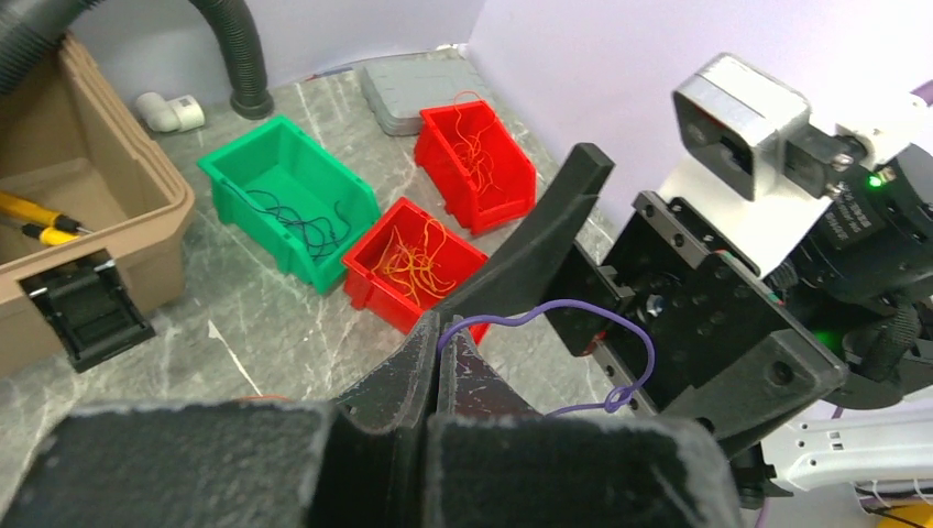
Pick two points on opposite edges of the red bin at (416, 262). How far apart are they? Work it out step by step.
Real size ~ 12.9 cm
Opposite edges: (369, 308), (445, 227)
Apparent size = sqrt((445 - 369)**2 + (308 - 227)**2) = 111 px
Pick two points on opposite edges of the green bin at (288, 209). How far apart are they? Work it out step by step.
Real size ~ 13.0 cm
Opposite edges: (254, 239), (327, 151)
Apparent size = sqrt((327 - 254)**2 + (239 - 151)**2) = 114 px
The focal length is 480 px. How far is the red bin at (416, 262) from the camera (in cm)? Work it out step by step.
Distance from the camera = focal length * real size / apparent size = 480 * 12.9 / 111 = 55.8 cm
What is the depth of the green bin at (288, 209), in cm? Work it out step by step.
Distance from the camera = focal length * real size / apparent size = 480 * 13.0 / 114 = 54.7 cm
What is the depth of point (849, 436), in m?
0.436
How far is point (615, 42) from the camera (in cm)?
71.1
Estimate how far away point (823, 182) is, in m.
0.159
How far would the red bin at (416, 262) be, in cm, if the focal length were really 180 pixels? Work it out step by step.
Distance from the camera = focal length * real size / apparent size = 180 * 12.9 / 111 = 20.9 cm
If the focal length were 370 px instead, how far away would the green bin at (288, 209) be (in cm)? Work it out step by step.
Distance from the camera = focal length * real size / apparent size = 370 * 13.0 / 114 = 42.2 cm
